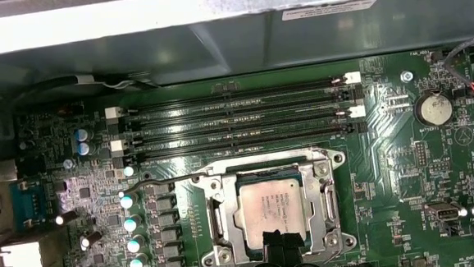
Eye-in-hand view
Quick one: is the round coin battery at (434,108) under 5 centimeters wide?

Yes.

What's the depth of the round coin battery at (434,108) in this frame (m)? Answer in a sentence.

The distance between the lens and the round coin battery at (434,108) is 0.206 meters.

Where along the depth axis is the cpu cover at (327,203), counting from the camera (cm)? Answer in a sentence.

The distance from the camera to the cpu cover at (327,203) is 20.7 centimeters.

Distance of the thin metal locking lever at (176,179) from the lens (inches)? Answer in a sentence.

The thin metal locking lever at (176,179) sits 8.3 inches from the camera.

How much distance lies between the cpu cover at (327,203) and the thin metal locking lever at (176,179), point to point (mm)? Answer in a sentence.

distance from the cpu cover at (327,203) to the thin metal locking lever at (176,179) is roughly 98 millimeters

